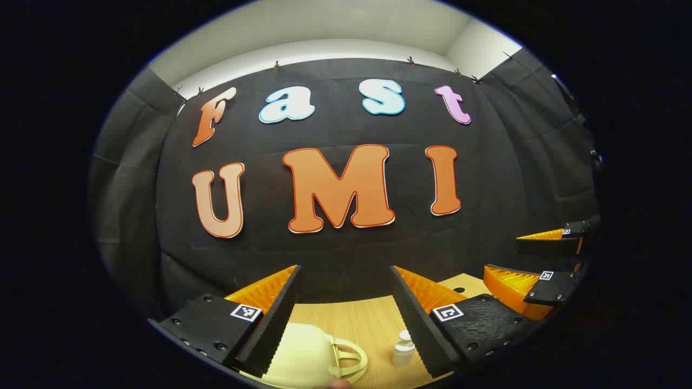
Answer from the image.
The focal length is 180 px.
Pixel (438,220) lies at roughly 62.4cm from the camera.
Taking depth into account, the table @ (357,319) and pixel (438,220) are 55.1cm apart.
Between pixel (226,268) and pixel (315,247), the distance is 44.0cm.
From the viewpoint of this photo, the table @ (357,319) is 50.6cm away.
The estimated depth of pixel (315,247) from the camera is 59.8cm.
